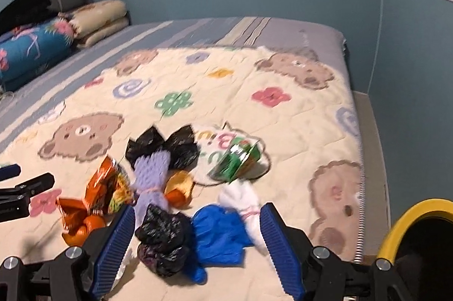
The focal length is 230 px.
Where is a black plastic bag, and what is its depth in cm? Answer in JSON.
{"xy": [183, 149], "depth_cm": 39.7}
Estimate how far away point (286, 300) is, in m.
0.194
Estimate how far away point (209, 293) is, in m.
0.220
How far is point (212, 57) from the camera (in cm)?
69.9
